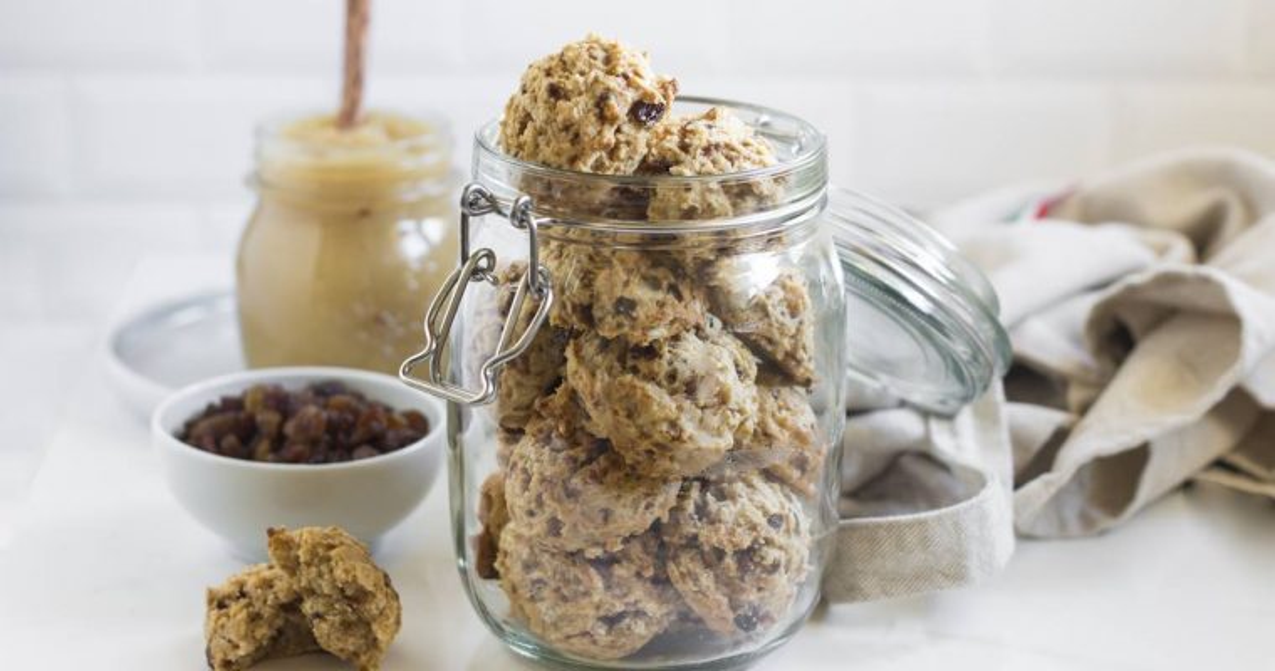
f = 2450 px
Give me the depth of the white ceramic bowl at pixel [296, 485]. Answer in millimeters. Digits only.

773

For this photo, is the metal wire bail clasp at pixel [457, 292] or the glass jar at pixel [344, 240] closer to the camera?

metal wire bail clasp

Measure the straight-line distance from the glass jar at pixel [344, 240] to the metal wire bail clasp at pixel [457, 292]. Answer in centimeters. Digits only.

18.1

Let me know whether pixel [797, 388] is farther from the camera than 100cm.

nope

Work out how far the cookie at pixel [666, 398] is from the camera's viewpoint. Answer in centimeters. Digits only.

68.0

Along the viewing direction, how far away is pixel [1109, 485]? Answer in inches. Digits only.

33.1

